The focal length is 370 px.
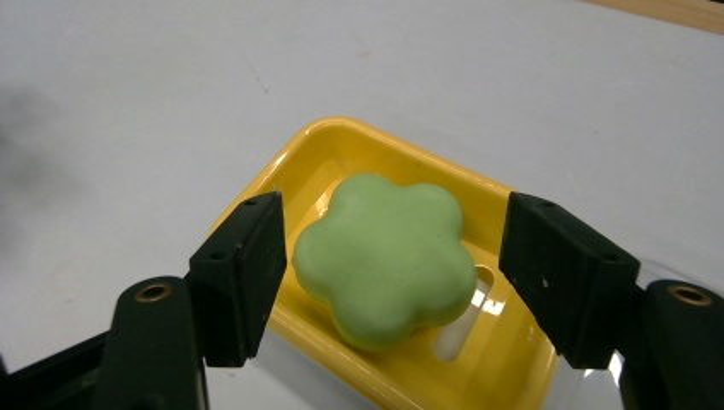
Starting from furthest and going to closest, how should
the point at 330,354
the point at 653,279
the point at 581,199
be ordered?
the point at 581,199, the point at 653,279, the point at 330,354

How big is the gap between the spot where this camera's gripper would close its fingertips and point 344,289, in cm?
2.7

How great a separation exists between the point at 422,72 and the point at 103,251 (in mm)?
207

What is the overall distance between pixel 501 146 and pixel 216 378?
17.8 cm

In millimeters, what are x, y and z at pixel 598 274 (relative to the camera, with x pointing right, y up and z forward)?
(43, -13, 67)

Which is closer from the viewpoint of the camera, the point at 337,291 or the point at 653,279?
the point at 337,291

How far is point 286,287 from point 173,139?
132 mm

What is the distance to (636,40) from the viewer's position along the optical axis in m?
0.240

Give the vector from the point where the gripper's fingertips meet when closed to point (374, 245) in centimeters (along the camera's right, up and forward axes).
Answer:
(-0.4, -0.7, 1.3)

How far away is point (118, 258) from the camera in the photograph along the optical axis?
0.182m

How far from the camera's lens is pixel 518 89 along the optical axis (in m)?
0.224

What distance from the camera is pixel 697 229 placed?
0.558 feet

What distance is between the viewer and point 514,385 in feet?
0.386

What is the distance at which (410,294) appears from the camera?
0.118 m

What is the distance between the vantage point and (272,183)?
160 millimetres

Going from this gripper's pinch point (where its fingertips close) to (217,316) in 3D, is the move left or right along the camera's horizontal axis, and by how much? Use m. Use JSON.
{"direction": "left", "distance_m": 0.035}

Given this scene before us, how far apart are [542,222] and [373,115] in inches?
6.02

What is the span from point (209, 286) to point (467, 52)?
233 mm

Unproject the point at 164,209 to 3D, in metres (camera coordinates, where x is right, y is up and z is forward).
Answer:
(-0.104, -0.002, 0.196)

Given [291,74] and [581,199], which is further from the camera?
[291,74]

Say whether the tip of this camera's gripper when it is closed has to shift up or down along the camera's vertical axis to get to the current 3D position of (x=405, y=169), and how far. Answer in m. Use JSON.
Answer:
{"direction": "up", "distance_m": 0.022}

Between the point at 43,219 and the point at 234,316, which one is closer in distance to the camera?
the point at 234,316

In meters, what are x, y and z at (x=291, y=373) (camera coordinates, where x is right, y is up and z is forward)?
(-0.028, -0.068, 0.150)

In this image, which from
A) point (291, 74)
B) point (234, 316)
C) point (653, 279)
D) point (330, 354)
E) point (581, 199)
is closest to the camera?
point (234, 316)

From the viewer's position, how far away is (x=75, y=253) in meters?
0.185

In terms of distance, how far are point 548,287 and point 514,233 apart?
0.72 inches

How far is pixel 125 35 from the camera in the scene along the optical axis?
0.922 feet
